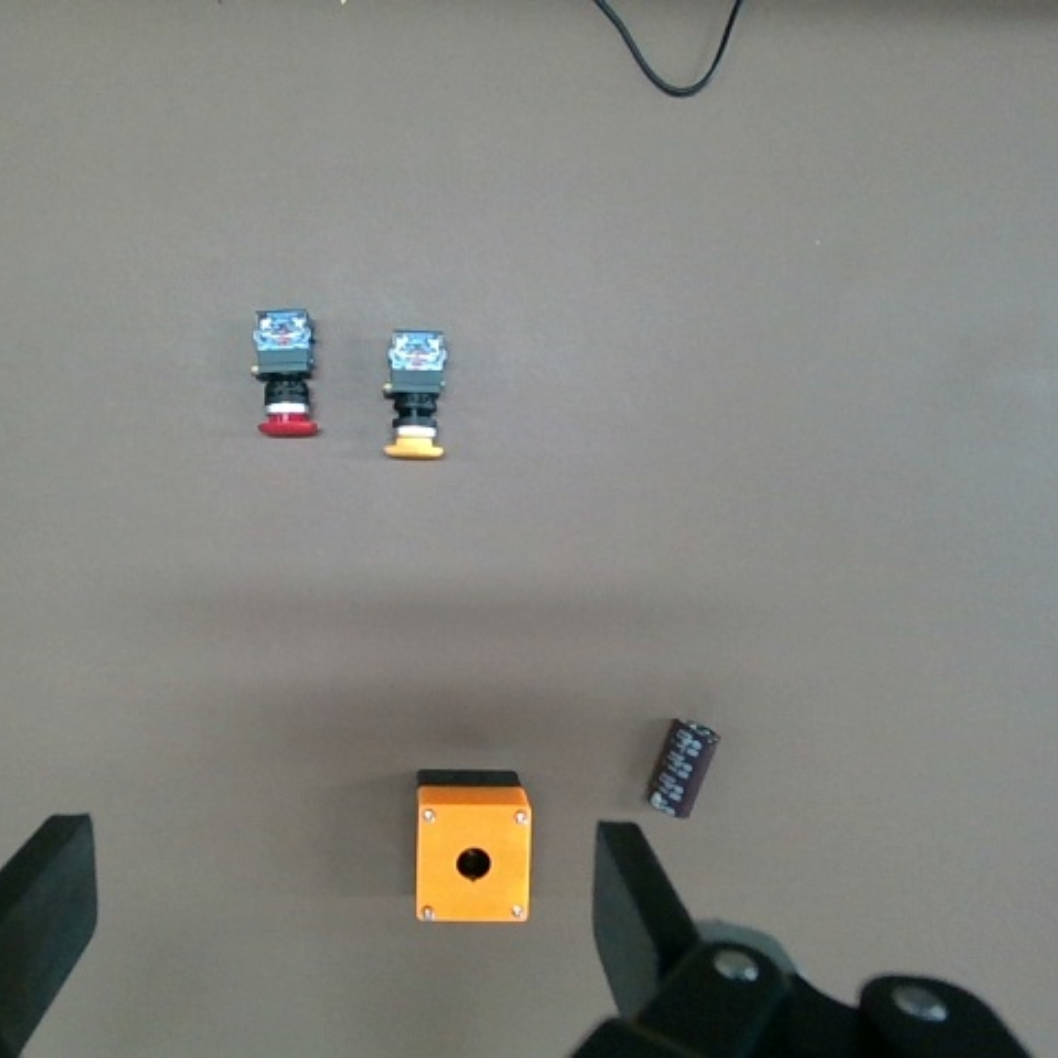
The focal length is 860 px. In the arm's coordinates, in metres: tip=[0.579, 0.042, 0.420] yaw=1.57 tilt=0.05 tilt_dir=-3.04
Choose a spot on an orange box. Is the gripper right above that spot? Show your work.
Orange box: at (472, 847)
Going straight down, the gripper lands at: (391, 581)
Offset right in the picture ≈ 0.051 m
Offset up in the picture ≈ -0.165 m
Picture right, in the arm's axes = (cos(yaw), sin(yaw)) = (cos(1.57), sin(1.57)) = (0.001, 1.000)
Picture up, in the arm's axes = (-sin(yaw), cos(yaw)) = (-1.000, 0.001)
Move = offset right × picture right + offset up × picture up = 0.051 × (0.001, 1.000) + (-0.165) × (-1.000, 0.001) = (0.165, 0.051) m
Goal = tip + move = (0.579, 0.042) + (0.165, 0.051) = (0.744, 0.093) m
Length of the move = √(0.165² + 0.051²) = 0.173 m
Lined up (within 0.02 m)? 0.173 ≥ 0.02, so no
